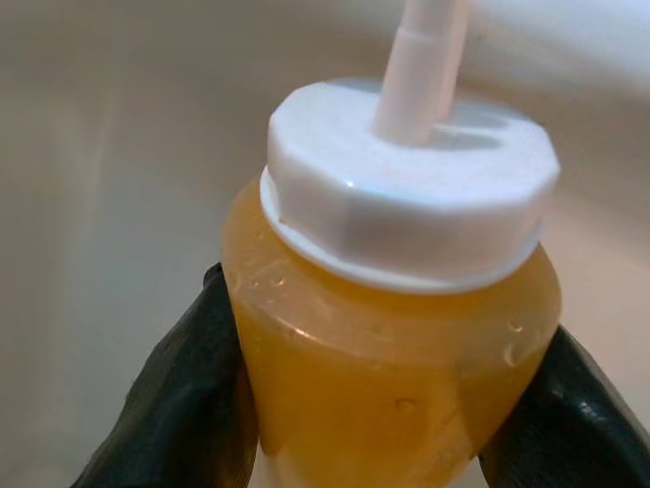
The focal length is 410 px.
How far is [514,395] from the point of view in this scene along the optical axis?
62mm

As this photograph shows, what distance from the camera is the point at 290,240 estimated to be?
0.064m

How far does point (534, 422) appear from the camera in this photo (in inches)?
2.40

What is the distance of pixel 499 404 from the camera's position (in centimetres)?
6.2

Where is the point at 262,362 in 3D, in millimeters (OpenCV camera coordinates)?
(-9, 19, 62)

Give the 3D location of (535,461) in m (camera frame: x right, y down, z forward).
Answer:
(0.031, 0.033, 0.061)

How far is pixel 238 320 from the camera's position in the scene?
63 millimetres

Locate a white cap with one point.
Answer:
(412, 188)

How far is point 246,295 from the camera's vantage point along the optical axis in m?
0.063

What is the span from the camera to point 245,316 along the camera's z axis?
0.062 meters

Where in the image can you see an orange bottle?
[391, 377]

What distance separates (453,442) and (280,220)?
44 millimetres

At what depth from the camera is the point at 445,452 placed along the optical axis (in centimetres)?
6.3

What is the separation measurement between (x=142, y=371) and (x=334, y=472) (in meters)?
0.033
